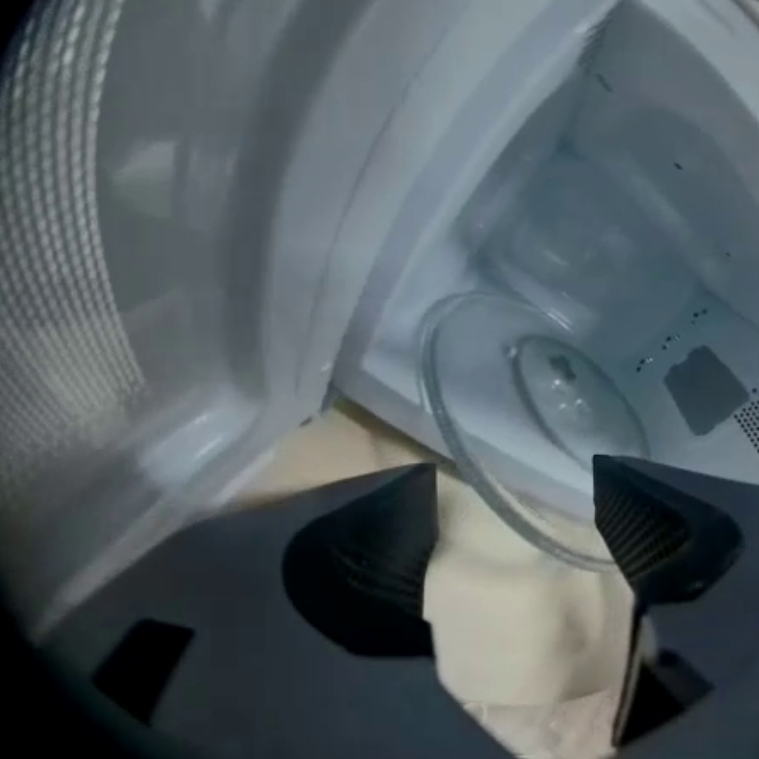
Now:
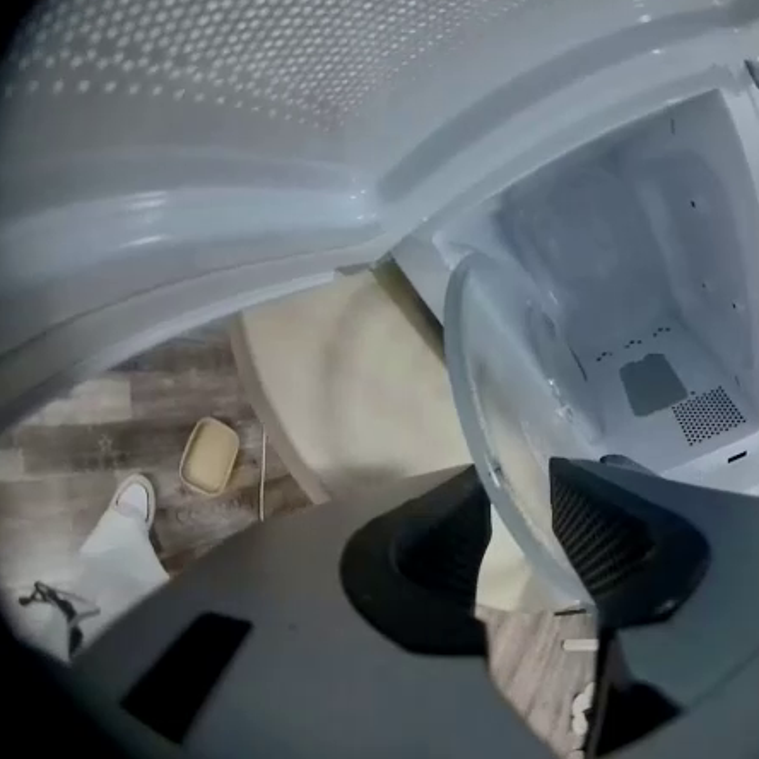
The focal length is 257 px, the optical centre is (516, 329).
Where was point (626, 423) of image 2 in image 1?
[684, 447]
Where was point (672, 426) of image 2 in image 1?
[740, 441]
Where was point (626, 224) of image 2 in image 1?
[616, 211]
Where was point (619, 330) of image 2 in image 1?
[650, 329]
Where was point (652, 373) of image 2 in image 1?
[701, 374]
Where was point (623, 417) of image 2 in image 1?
[678, 442]
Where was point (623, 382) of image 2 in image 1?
[671, 394]
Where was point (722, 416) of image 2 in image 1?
out of view
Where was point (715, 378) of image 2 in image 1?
out of view
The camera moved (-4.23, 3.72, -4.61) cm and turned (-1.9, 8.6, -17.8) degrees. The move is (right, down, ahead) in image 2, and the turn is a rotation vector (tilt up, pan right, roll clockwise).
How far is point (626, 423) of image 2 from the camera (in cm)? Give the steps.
Same point in image 1: (684, 447)
Lens distortion: too large to triangulate
Depth by eye ~ 29.2 cm
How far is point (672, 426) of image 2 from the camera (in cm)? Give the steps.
Same point in image 1: (740, 441)
Lens distortion: too large to triangulate
Depth by eye ~ 25.2 cm
